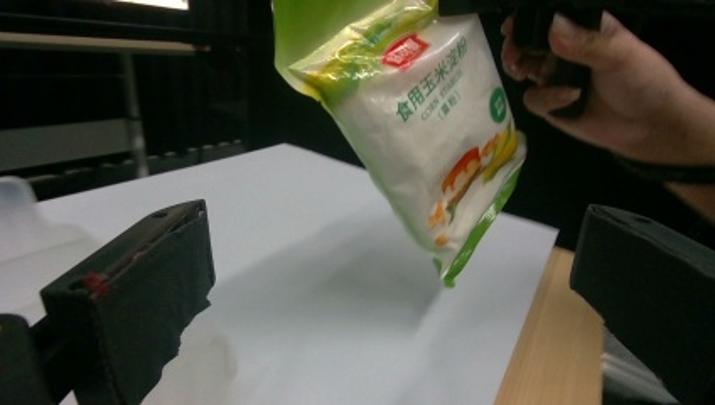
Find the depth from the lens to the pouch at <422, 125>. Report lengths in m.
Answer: 0.220
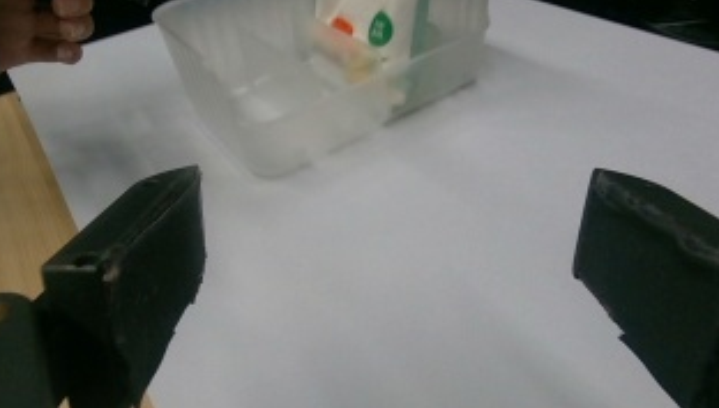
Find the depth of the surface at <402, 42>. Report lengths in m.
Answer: 0.352
